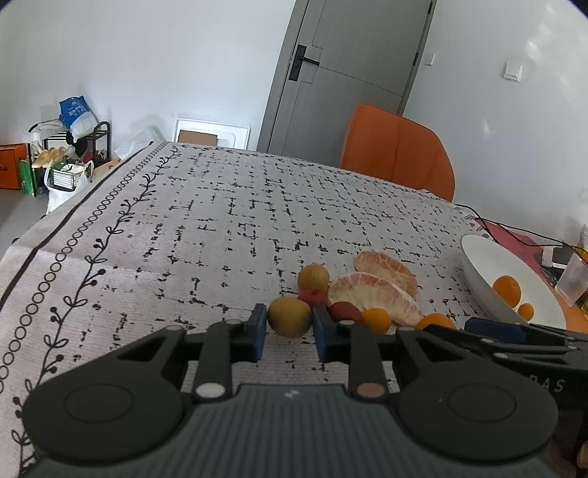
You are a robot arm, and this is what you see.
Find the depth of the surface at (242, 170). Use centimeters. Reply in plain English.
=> The z-distance from the camera to the surface at (242, 170) is 39.6 centimeters.
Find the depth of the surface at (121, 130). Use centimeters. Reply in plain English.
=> The z-distance from the camera to the surface at (121, 130) is 141.5 centimeters.
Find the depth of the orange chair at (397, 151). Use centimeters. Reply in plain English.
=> The z-distance from the camera to the orange chair at (397, 151) is 82.0 centimeters.
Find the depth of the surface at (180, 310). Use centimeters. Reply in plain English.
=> The z-distance from the camera to the surface at (180, 310) is 16.8 centimeters.
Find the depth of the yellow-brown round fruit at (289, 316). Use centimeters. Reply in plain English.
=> The z-distance from the camera to the yellow-brown round fruit at (289, 316) is 13.8 centimeters.
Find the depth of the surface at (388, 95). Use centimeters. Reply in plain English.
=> The z-distance from the camera to the surface at (388, 95) is 153.5 centimeters.
